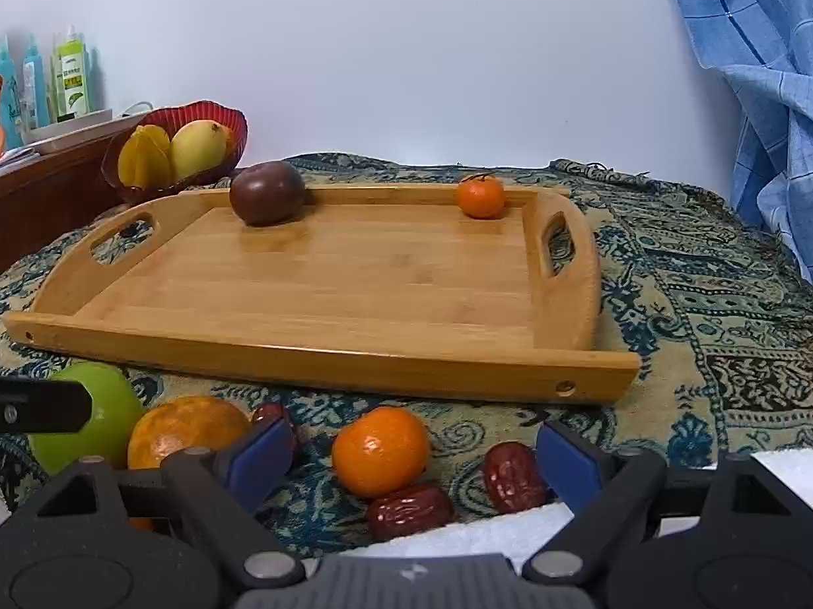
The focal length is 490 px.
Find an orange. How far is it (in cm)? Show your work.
Position in the image: (382, 451)
Edge pixels: (338, 478), (425, 427)
Size in pixels = sqrt((425 - 338)**2 + (478 - 427)**2) = 101 px
Actual size ~ 3.6 cm
Depth = focal length * actual size / size in pixels = 490 * 3.6 / 101 = 17.5 cm
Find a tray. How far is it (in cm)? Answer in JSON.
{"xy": [386, 291], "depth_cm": 29.0}
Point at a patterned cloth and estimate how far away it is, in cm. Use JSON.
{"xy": [753, 359], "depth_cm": 23.0}
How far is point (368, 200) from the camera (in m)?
0.430
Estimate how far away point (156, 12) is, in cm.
70.6
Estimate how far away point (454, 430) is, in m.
0.204
